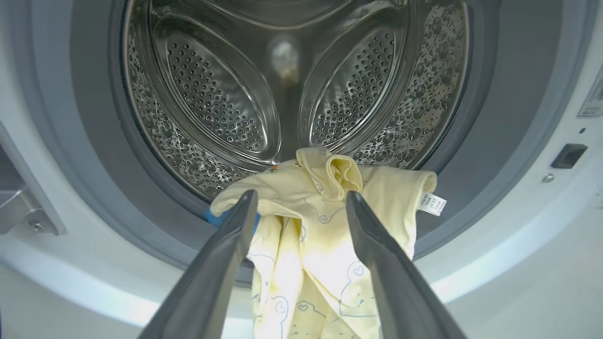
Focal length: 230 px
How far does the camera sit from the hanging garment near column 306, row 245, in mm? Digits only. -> 217
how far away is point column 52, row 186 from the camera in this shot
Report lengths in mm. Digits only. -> 143
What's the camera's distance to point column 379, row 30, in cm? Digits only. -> 40.9
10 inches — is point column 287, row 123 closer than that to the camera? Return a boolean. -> false
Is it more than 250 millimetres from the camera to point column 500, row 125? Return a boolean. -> false
